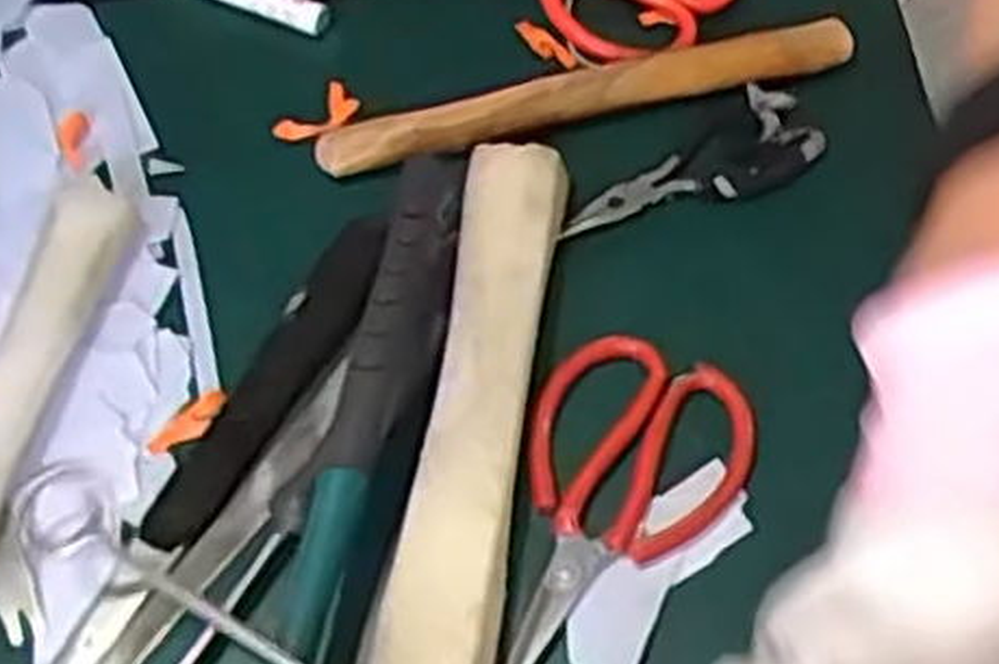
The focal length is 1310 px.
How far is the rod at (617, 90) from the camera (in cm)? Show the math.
Endpoints: (314, 155), (853, 39)
Real span ≈ 25.4 cm
Span in the image = √((853 - 314)² + (155 - 39)²) = 551 px
Distance from the camera = focal length × real span / span in the image = 1310 × 25.4 / 551 = 60.4 cm
